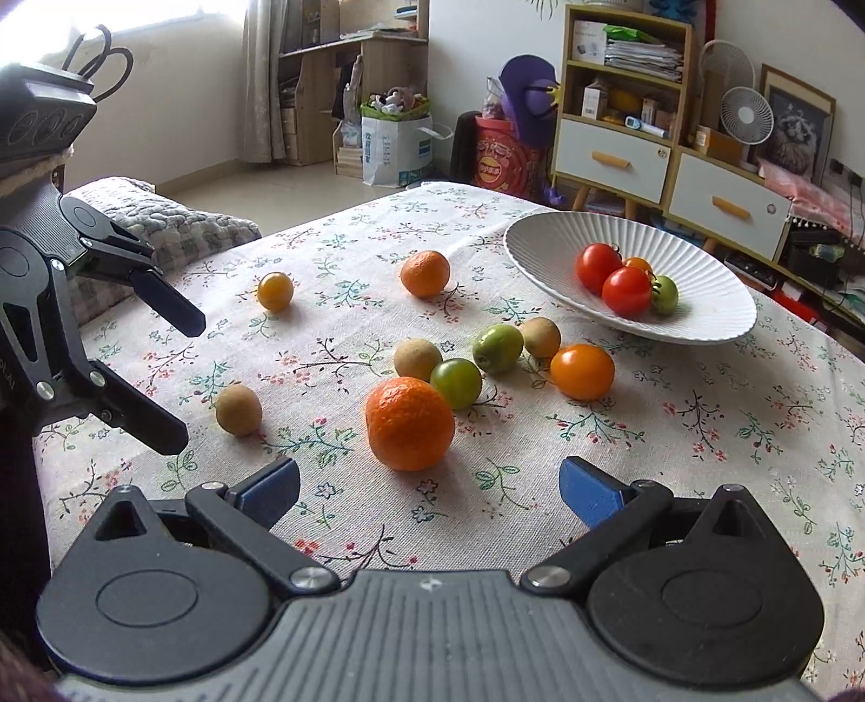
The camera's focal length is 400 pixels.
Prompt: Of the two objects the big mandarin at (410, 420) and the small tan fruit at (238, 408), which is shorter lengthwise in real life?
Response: small tan fruit

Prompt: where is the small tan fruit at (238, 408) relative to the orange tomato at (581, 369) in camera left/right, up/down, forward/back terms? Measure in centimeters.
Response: 17.6 to the left, then 1.9 down, then 2.2 back

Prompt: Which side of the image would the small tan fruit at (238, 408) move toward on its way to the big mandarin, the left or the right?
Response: right

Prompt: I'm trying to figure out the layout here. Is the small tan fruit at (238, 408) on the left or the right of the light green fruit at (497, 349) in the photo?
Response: left

